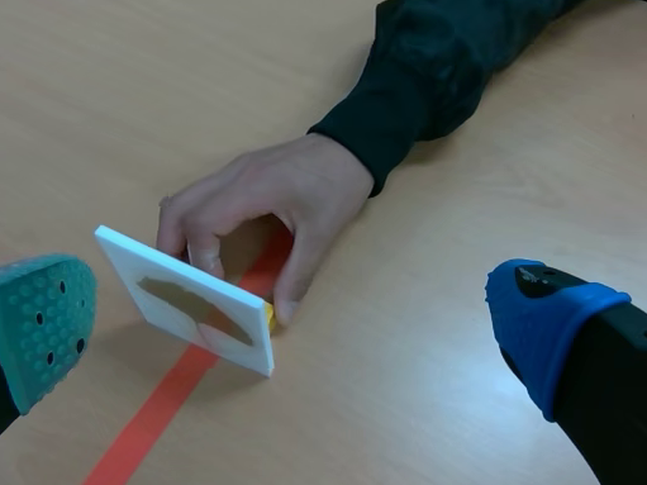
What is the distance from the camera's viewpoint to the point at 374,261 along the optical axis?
1.139 ft

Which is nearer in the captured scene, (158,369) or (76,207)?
(158,369)

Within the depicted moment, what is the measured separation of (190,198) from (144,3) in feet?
0.956

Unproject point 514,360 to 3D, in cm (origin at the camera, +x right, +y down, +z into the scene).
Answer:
(4.2, 2.6, 10.5)

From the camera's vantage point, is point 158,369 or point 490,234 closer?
point 158,369

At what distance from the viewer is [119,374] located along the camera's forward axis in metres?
0.306

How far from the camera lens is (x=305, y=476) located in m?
0.277

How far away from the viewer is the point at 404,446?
0.936ft

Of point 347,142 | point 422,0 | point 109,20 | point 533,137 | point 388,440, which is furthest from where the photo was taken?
point 109,20

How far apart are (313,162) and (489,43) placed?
167 millimetres

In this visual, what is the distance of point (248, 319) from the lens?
0.242m

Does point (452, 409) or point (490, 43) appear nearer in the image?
point (452, 409)

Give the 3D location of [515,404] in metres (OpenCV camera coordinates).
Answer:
(0.119, 0.100, 0.298)

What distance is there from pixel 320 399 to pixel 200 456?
7.7cm

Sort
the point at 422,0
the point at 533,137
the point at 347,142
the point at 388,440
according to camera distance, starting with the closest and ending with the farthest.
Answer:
1. the point at 388,440
2. the point at 347,142
3. the point at 422,0
4. the point at 533,137

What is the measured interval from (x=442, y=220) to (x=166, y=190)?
20.7cm

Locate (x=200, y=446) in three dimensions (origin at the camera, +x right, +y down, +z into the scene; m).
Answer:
(-0.072, 0.119, 0.284)

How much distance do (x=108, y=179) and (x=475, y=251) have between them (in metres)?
0.279

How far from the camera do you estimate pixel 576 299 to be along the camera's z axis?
8.6 cm

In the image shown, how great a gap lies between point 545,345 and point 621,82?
1.454 ft

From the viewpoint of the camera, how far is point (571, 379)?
9.0cm

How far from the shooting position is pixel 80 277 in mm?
107

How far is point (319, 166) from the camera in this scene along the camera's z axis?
0.311 m
